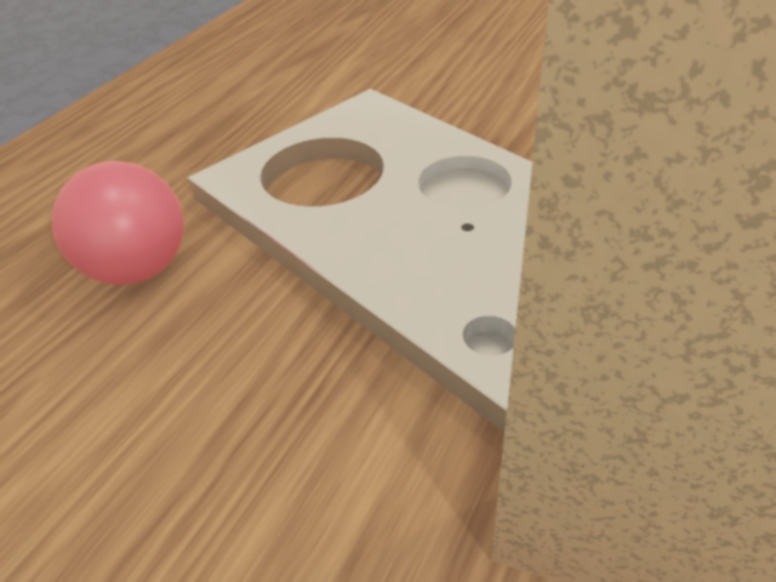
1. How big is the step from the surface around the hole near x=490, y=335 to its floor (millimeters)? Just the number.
7
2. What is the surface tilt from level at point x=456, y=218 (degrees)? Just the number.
1
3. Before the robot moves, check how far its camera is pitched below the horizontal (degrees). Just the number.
43
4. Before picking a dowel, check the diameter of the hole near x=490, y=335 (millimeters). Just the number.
16
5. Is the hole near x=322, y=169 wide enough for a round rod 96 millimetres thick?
No
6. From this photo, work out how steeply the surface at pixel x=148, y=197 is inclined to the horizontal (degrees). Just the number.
50
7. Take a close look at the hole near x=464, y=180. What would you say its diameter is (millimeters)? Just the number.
36
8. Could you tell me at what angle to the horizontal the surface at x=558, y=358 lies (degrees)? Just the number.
90
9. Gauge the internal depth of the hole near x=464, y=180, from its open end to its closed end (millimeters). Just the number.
6
